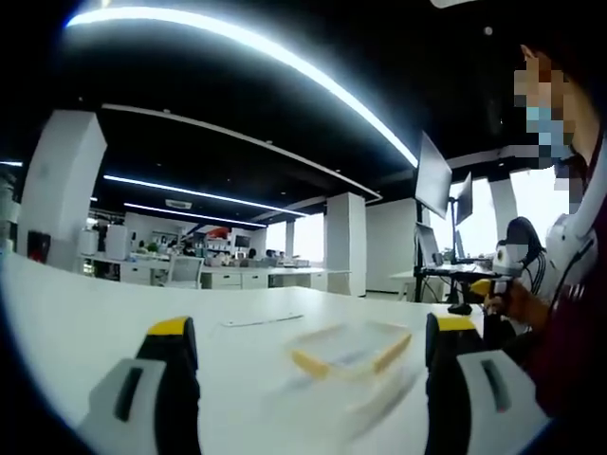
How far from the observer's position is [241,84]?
1852mm

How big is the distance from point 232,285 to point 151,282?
1085 mm

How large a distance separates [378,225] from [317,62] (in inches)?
184.85

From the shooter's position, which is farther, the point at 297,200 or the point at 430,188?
the point at 297,200

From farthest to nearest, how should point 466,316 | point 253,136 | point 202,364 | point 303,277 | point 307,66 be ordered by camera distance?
1. point 303,277
2. point 253,136
3. point 307,66
4. point 466,316
5. point 202,364

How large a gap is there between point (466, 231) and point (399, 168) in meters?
2.255

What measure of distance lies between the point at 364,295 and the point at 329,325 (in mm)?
4673

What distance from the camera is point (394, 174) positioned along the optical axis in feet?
14.098

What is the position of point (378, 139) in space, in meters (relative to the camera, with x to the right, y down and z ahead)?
(1.218, -1.505, 3.090)

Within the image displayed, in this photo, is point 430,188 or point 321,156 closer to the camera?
point 430,188

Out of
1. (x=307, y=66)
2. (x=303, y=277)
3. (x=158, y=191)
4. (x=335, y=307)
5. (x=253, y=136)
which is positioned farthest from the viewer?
(x=158, y=191)

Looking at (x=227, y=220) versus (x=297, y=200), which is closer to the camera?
(x=297, y=200)

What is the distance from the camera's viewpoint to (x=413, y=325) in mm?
490

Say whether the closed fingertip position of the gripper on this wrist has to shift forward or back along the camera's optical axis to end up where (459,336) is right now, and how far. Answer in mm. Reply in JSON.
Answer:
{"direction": "back", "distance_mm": 61}

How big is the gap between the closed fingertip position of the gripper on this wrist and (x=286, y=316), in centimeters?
59.6

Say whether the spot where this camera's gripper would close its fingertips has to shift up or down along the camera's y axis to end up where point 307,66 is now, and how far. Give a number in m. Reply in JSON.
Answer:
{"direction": "up", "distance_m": 1.578}

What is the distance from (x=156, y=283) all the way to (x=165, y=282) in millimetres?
252

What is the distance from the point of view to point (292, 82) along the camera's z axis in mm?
1936

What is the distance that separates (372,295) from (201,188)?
5.244 m

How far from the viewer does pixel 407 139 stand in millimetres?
2909

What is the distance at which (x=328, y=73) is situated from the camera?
5.293 feet

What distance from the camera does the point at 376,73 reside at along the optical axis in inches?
67.47

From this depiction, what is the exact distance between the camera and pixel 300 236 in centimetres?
665.3

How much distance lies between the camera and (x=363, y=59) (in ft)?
5.020

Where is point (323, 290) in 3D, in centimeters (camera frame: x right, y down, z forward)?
(27.6, 115.9, 349.7)

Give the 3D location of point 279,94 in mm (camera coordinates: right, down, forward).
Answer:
(-370, -1667, 2104)

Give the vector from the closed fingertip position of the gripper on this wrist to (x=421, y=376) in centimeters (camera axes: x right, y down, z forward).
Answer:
(19.3, 20.3, 9.9)
